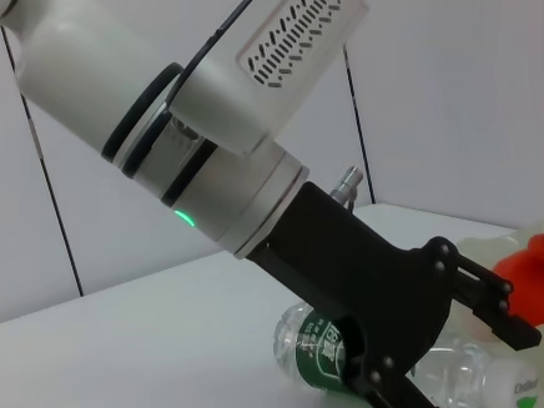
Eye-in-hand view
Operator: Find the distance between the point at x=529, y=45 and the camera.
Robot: 70.4 cm
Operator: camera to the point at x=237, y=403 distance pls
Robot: 54.2 cm
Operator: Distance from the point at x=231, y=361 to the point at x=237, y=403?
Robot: 7.7 cm
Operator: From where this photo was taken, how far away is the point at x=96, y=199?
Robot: 89.7 cm
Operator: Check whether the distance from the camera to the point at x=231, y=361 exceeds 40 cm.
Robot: yes
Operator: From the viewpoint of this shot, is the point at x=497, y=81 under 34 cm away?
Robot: no
